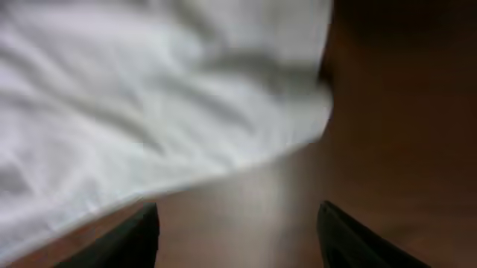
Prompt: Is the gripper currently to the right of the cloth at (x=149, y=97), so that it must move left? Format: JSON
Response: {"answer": true}

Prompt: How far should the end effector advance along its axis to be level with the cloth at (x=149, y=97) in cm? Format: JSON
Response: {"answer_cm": 11.3}

